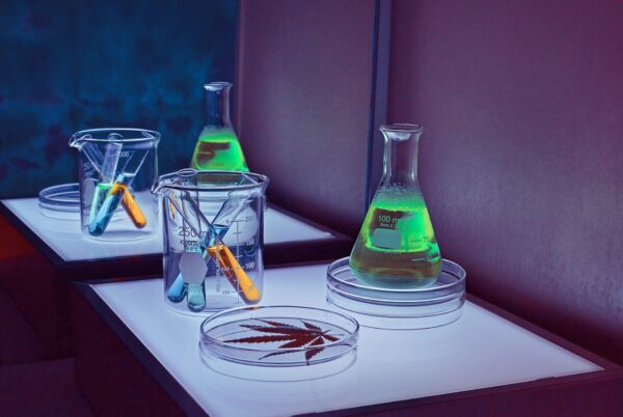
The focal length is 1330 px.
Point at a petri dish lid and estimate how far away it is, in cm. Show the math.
Position in the image: (278, 341)
Edges: (199, 343), (357, 341)
Apparent size = √((357 - 199)² + (343 - 341)²) = 158 px
True size ≈ 9.3 cm
Distance from the camera = focal length · true size / apparent size = 1330 · 9.3 / 158 = 78.3 cm
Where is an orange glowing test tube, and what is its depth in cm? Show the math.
Position in the image: (235, 273)
Edges: (214, 245), (258, 301)
Apparent size = √((258 - 214)² + (301 - 245)²) = 71 px
True size ≈ 4.6 cm
Distance from the camera = focal length · true size / apparent size = 1330 · 4.6 / 71 = 86.2 cm
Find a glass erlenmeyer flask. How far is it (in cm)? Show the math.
Position in the image: (398, 220)
Edges: (394, 286), (402, 124)
Apparent size = √((402 - 394)² + (286 - 124)²) = 162 px
True size ≈ 10.5 cm
Distance from the camera = focal length · true size / apparent size = 1330 · 10.5 / 162 = 86.2 cm
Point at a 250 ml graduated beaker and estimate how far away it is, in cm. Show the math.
Position in the image: (212, 239)
Edges: (212, 171), (212, 310)
Apparent size = 310 - 171 = 139 px
True size ≈ 9.1 cm
Distance from the camera = focal length · true size / apparent size = 1330 · 9.1 / 139 = 87.1 cm
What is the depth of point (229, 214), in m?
0.88
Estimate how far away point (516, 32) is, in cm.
88.7
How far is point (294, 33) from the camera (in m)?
1.19
